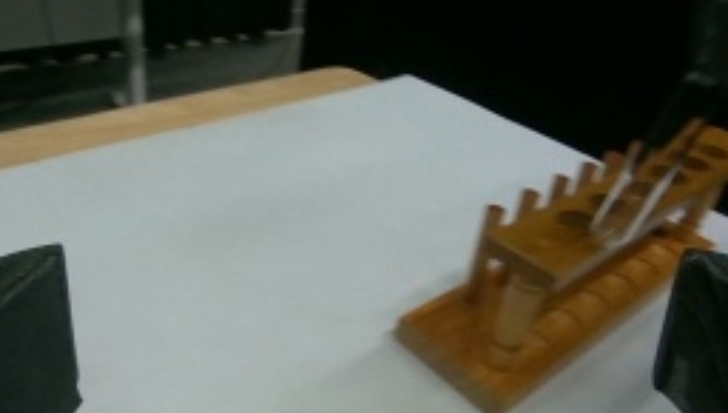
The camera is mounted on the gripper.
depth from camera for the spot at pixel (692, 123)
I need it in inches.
8.7 in
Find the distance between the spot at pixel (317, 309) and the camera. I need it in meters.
0.336 m
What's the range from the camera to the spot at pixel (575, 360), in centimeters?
33.4 cm
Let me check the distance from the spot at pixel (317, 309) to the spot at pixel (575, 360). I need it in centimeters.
14.0 cm
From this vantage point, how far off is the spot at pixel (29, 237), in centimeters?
34.7 cm
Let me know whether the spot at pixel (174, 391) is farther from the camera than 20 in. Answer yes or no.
No
